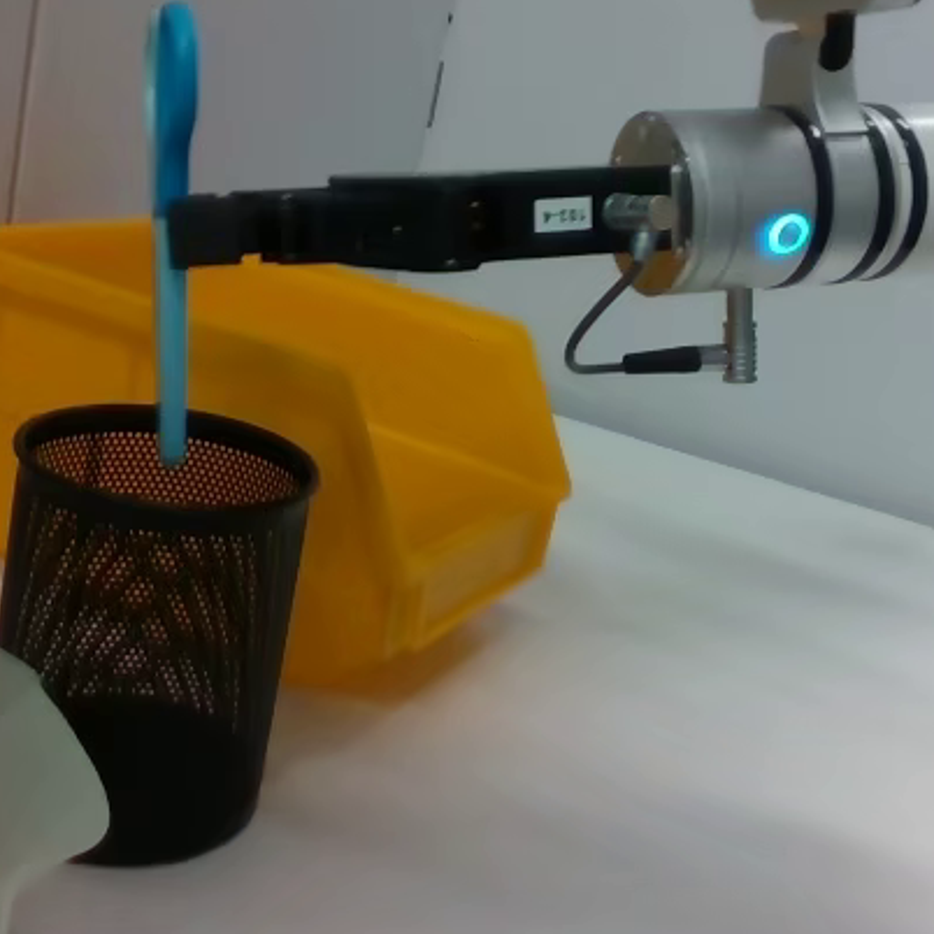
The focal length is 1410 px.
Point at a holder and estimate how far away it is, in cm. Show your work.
Location: (159, 640)
Edges: (126, 866), (165, 463)
Size in pixels = √((165 - 126)² + (866 - 463)²) = 405 px
Actual size ≈ 11.4 cm
Distance = focal length × actual size / size in pixels = 1410 × 11.4 / 405 = 39.7 cm
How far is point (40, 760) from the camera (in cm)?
32.5
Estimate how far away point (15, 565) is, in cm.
37.3
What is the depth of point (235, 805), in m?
0.398
